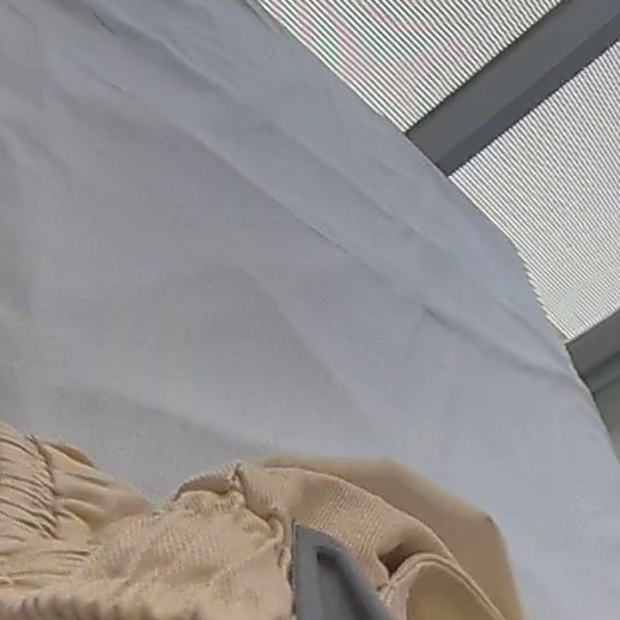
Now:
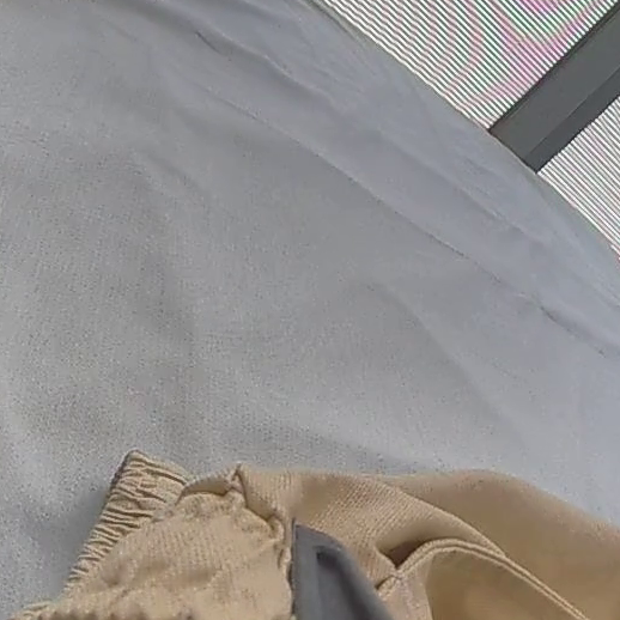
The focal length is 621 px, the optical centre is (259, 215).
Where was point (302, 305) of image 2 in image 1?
[152, 282]
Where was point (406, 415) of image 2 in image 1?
[245, 394]
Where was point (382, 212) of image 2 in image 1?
[261, 201]
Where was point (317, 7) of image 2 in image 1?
out of view
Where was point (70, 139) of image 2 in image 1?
out of view
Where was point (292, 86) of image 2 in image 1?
[189, 73]
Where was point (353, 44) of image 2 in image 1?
[270, 37]
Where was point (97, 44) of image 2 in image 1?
out of view
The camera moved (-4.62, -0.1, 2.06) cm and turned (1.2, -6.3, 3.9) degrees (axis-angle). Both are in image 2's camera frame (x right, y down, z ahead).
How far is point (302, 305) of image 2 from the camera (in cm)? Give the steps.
Same point in image 1: (152, 282)
Lens distortion: small
Without the rotation = (152, 282) rotated by (-1.2, 6.3, -3.9) degrees = (226, 299)
Parallax in x = 226 - 302 = -76 px
Pixels from centre = 226 - 259 = -33 px
Depth = (focal length * move right - pixels from centre * move ahead) / parallax = (621 * (-4.62) - (-33) * 2.06) / (-76) = (-2869.02 - (-67.98)) / (-76) = -2801.04 / (-76) = 36.9 cm
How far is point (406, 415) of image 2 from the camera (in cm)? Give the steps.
Same point in image 1: (245, 394)
Lens distortion: too large to triangulate
Estimated depth ~ 35.1 cm
